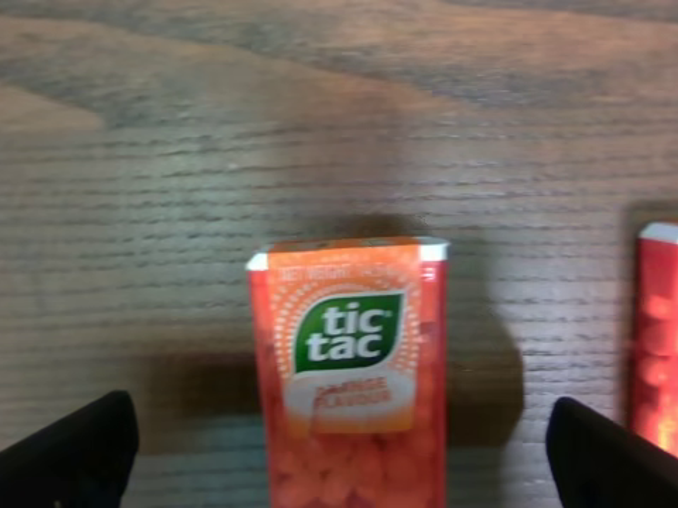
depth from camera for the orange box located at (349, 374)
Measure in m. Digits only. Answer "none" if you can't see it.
0.088
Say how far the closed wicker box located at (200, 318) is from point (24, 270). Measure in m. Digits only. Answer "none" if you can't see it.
none
